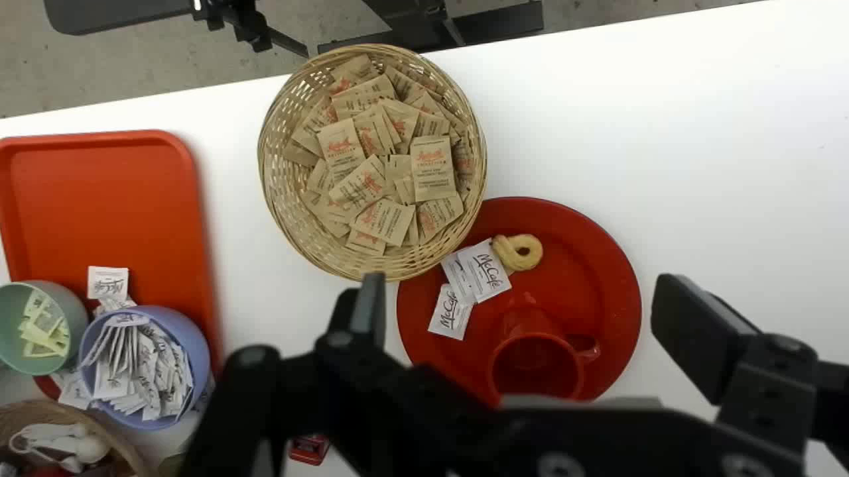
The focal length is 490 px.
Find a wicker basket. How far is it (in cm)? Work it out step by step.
Pixel: (278, 199)
Endpoints: (258, 162), (486, 162)
Apparent size = 486 - 258 = 228 px
Real size ~ 21.7 cm
Depth = focal length * real size / apparent size = 490 * 21.7 / 228 = 46.6 cm
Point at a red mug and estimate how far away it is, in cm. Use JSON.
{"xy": [537, 365], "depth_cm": 54.9}
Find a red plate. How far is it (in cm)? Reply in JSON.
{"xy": [597, 265], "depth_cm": 50.3}
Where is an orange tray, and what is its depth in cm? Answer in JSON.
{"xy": [100, 199], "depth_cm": 59.7}
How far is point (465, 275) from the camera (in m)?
0.51
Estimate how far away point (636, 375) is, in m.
0.55
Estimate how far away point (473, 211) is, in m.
0.44
